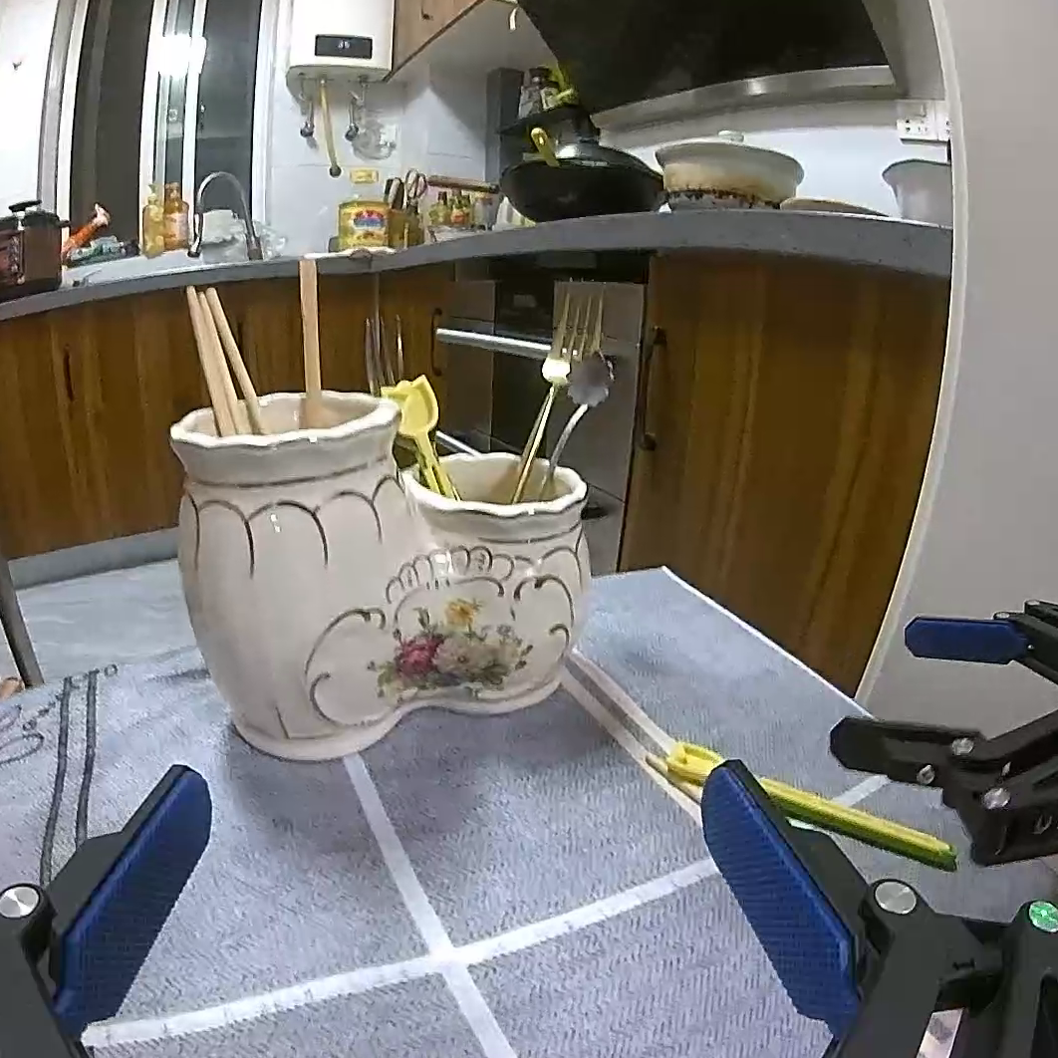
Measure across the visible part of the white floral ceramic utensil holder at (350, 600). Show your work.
True size: about 15.8 cm
Opposite edges: (183, 584), (587, 556)
Size in the image = sqrt((587 - 183)^2 + (584 - 556)^2) = 405 px
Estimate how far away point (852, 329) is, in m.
0.407
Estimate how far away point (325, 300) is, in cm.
146.0
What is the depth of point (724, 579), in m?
0.630
